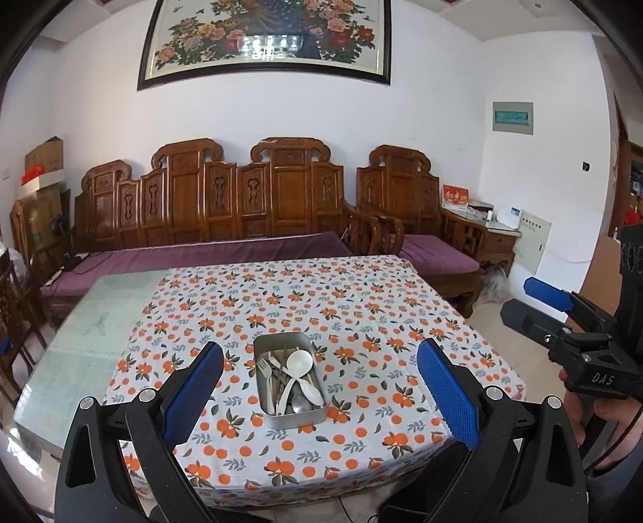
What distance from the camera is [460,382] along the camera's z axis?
3.05 inches

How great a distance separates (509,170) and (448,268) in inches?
48.36

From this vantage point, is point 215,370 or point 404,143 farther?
point 404,143

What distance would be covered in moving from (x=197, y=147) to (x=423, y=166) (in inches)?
64.06

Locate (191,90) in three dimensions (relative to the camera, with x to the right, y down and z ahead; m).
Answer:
(-0.864, -1.213, 1.133)

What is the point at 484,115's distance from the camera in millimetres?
1556

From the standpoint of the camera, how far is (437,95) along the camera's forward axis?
144.3cm

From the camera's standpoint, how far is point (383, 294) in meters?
0.797

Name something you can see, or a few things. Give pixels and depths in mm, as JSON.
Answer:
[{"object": "tablecloth", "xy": [361, 314], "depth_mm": 702}]

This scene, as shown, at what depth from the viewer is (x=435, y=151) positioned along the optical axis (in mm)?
1669

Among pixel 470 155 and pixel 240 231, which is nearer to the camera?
pixel 240 231

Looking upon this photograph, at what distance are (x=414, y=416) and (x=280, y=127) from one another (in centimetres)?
165.4

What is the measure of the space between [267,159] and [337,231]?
2.217 ft

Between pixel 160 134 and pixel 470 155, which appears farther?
pixel 470 155

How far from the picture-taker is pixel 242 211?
1.489 meters

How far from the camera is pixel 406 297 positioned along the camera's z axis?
2.584 ft

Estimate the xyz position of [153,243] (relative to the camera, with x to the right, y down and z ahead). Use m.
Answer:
(-1.137, -0.204, 1.388)

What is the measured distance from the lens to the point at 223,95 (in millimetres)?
1214
